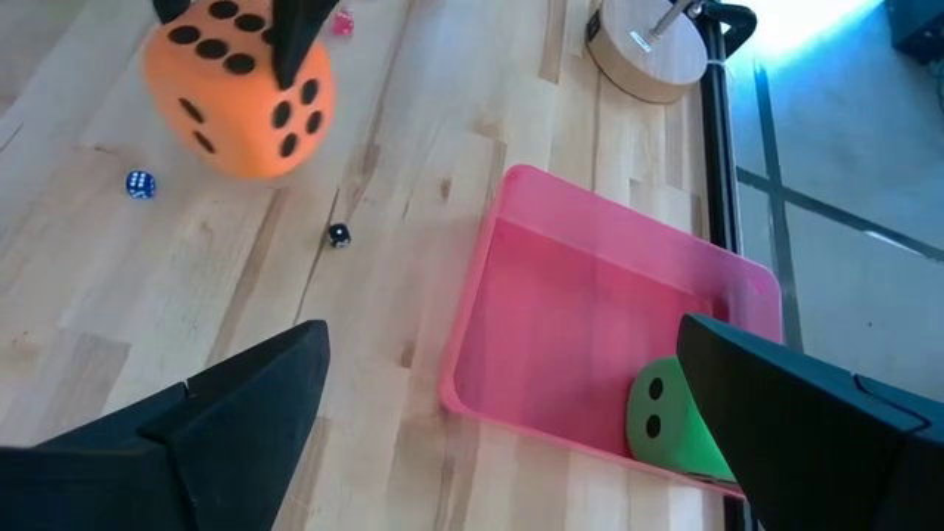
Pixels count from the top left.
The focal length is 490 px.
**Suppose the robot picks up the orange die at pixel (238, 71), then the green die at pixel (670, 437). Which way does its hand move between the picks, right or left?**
right

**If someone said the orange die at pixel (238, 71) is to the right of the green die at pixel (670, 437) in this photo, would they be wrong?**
yes

